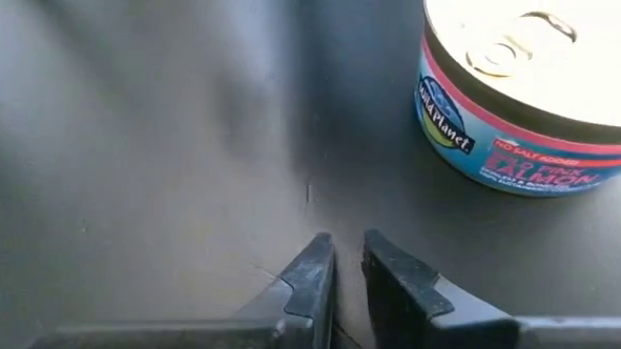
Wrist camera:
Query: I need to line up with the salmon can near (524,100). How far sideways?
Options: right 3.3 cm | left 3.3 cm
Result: right 3.3 cm
